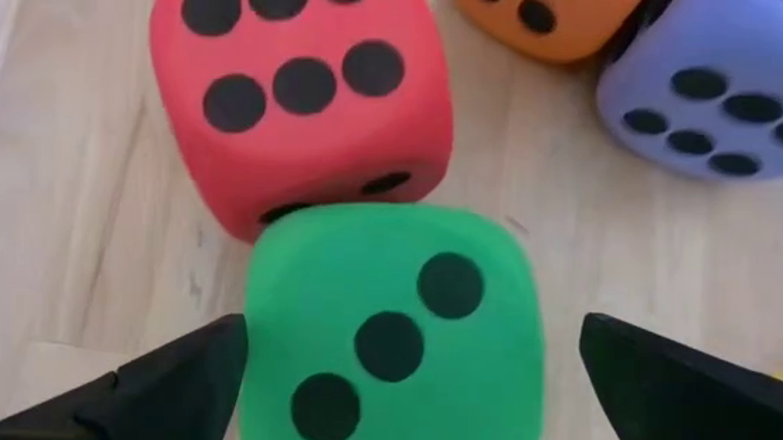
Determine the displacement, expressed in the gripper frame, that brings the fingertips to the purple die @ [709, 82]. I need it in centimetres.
right: 10.2, up: 5.7, forward: 6.4

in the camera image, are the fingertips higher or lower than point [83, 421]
Higher

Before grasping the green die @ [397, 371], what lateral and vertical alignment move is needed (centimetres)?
left: 0.4, down: 1.0

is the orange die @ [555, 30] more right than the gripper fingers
Yep

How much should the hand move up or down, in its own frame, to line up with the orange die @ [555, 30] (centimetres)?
up: 7.7

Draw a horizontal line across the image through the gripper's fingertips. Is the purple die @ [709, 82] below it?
Nope

